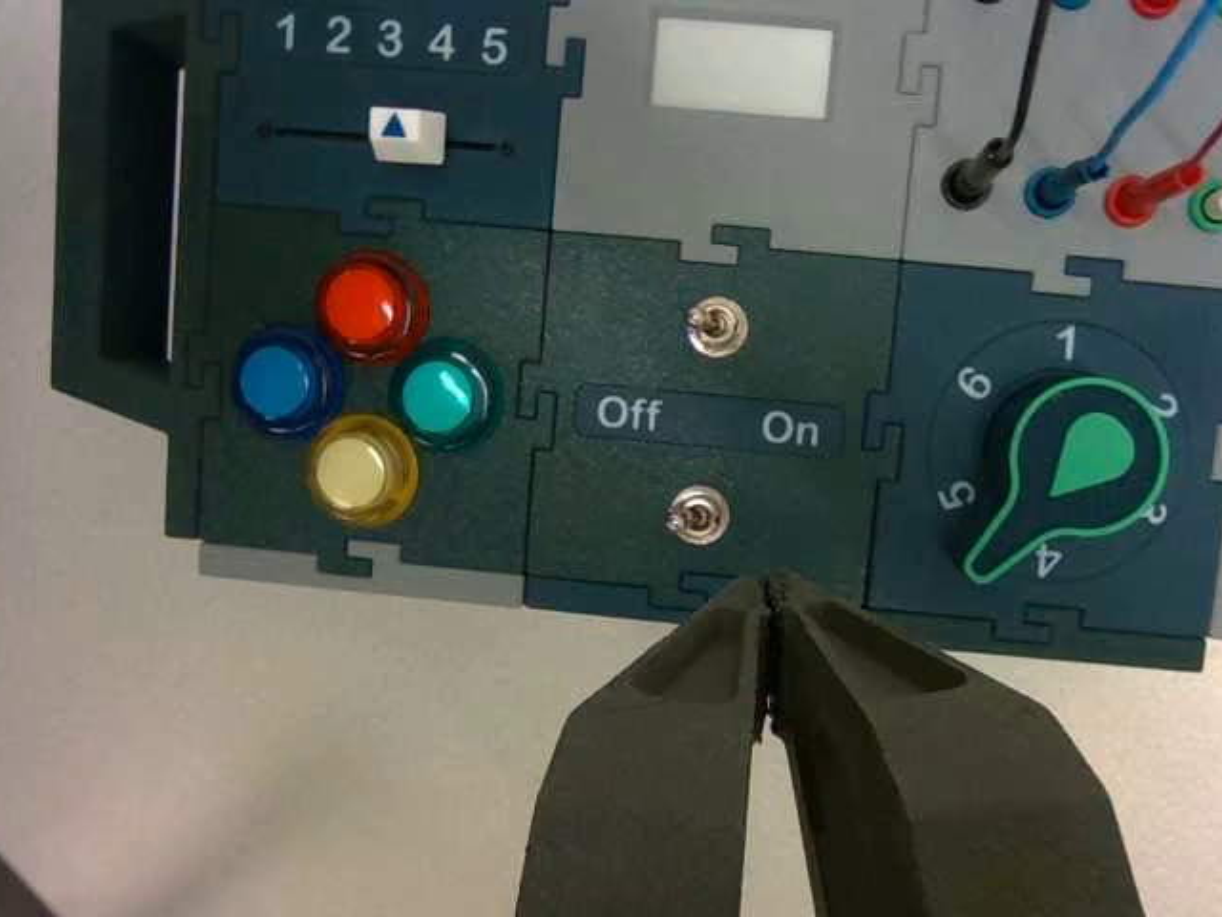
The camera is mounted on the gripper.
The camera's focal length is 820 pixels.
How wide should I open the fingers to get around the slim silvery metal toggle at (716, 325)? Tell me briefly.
18 mm wide.

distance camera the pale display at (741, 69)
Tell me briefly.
Somewhere near 227 mm.

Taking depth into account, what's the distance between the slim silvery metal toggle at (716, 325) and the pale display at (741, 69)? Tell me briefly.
Around 72 mm.

